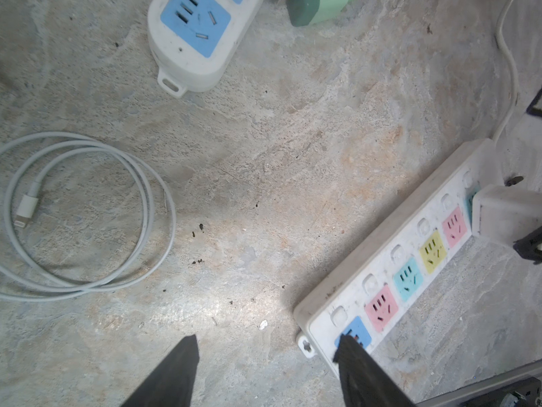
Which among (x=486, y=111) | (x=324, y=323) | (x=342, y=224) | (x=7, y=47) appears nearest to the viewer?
(x=7, y=47)

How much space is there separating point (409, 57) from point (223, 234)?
26.4cm

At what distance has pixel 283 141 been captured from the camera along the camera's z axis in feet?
0.67

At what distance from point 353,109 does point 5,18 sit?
10.00 inches

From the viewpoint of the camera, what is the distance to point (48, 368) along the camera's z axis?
14.8cm

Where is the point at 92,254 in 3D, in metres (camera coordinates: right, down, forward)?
(-0.124, 0.033, 0.156)

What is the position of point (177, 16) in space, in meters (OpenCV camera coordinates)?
(-0.058, -0.108, 0.145)

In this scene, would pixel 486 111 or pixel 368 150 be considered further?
pixel 486 111

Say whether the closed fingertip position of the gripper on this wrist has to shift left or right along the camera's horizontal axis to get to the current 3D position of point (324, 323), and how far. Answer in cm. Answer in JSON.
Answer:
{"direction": "right", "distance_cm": 4.7}

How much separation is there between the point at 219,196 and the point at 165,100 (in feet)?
0.25

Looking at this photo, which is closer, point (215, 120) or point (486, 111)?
point (215, 120)

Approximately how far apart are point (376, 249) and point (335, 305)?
0.221 feet

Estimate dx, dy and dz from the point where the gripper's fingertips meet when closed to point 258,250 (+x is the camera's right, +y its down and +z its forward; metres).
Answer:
(-0.011, -0.015, 0.107)

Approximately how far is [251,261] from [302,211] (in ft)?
0.21

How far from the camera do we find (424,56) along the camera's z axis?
0.856 feet

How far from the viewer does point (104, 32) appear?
154 mm

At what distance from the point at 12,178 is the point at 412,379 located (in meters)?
0.43

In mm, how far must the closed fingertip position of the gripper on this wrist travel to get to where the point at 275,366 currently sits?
148

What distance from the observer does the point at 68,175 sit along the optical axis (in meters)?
0.15

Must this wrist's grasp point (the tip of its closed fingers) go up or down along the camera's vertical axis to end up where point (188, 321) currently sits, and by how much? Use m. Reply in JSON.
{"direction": "down", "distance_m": 0.035}

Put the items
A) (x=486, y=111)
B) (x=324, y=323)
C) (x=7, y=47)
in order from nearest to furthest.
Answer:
(x=7, y=47) → (x=324, y=323) → (x=486, y=111)

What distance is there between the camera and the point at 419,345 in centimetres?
28.4

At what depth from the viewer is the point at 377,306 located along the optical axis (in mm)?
220

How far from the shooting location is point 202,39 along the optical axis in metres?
0.15

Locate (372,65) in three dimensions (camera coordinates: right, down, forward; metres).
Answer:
(0.103, -0.130, 0.236)

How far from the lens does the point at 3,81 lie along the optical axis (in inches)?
5.38
